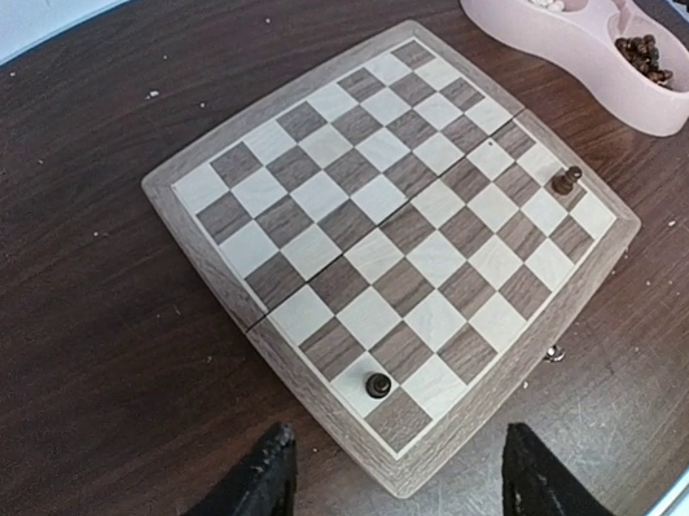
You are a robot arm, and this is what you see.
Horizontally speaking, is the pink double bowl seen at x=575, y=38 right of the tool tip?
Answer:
Yes.
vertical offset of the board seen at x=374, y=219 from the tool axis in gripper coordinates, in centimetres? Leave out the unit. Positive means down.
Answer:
3.6
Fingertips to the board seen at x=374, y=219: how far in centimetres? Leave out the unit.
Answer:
21.3
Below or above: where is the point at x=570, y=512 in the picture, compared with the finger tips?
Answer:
Below.
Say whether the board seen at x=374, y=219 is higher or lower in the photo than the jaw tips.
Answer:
Higher.
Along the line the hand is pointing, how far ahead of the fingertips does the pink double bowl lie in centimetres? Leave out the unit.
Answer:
38.3
